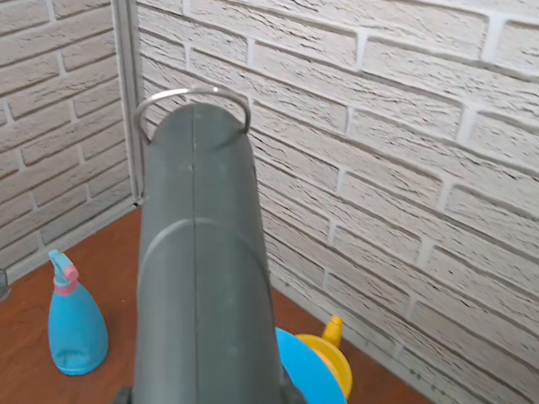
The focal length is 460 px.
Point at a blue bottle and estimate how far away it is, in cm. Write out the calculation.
Position in the image: (78, 327)
Edges: (78, 274), (78, 376)
Size in the image = 376 - 274 = 102 px
Real size ≈ 15.0 cm
Distance from the camera = focal length · real size / size in the image = 460 · 15.0 / 102 = 67.6 cm
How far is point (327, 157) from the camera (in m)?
0.684
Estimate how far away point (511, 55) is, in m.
0.468
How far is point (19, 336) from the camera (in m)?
0.744
